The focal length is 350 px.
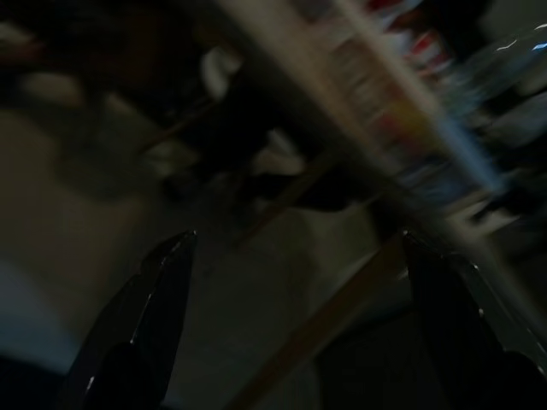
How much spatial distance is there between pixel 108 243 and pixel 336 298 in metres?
0.66

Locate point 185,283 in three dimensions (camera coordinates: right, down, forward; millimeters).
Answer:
(-26, 23, 97)

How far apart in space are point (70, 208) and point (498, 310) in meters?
1.00

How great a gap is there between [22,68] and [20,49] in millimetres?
43

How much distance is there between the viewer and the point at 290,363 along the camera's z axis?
0.56 metres

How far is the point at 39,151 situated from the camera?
0.91 m

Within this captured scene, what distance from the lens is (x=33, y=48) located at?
2.765 feet

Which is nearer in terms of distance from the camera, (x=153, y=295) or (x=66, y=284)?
(x=153, y=295)

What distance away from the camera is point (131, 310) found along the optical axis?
72 mm

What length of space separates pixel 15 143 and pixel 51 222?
0.751ft

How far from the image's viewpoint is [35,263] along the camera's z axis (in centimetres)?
79.1

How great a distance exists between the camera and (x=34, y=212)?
83.0cm

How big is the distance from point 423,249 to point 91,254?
931 millimetres

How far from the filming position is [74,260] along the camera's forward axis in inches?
32.97

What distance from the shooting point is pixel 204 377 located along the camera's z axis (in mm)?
874

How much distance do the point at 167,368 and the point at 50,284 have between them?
88.4 centimetres

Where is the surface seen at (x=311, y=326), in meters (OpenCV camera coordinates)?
(0.052, 0.197, 0.548)

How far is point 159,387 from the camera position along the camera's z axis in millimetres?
72

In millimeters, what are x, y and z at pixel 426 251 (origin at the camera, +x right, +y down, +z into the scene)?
(39, 13, 93)
